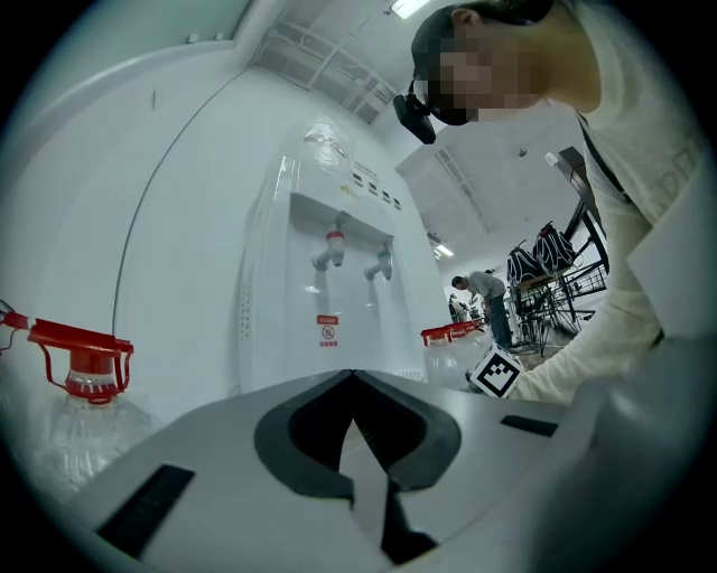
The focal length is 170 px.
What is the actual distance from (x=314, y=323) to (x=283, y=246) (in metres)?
0.11

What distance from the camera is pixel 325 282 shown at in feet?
0.83

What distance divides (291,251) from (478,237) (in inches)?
278.68

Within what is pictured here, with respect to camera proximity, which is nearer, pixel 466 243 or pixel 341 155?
pixel 341 155

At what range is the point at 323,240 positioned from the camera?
280 millimetres

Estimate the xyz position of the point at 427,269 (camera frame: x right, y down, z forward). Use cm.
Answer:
(51.3, -12.1, 119.1)

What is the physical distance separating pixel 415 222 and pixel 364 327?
52.83 inches

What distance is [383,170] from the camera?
54.61 inches

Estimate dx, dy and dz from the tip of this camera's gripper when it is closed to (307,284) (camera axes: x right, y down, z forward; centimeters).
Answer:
(-7.8, -5.4, 11.9)

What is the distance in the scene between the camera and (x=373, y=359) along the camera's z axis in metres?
0.26

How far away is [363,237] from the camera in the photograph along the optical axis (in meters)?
0.35

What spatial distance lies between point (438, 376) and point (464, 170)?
4.24 metres

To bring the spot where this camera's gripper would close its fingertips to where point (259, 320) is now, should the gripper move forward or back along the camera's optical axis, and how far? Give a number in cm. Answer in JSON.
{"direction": "forward", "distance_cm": 3.8}

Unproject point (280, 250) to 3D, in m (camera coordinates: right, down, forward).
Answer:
(-0.091, -0.042, 0.186)

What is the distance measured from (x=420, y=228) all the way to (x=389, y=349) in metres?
1.37

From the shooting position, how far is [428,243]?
1.40 metres

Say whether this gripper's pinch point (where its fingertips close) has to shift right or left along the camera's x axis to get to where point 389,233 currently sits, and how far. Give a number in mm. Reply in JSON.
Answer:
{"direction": "right", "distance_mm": 63}

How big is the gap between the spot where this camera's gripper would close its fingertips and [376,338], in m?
0.18

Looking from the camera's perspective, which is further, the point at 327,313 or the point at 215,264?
the point at 215,264

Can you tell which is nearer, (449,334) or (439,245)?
(449,334)

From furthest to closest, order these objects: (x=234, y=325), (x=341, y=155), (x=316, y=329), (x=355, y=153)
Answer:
(x=355, y=153) > (x=341, y=155) > (x=234, y=325) > (x=316, y=329)

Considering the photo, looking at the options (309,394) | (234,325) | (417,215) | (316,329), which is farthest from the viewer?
(417,215)

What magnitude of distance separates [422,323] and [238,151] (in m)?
1.20

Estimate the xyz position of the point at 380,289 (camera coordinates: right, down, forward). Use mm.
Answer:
(45, 8, 338)

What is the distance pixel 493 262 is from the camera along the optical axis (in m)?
5.02

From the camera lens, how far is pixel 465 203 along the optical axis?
3782 mm

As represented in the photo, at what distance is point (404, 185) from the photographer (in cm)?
164.1
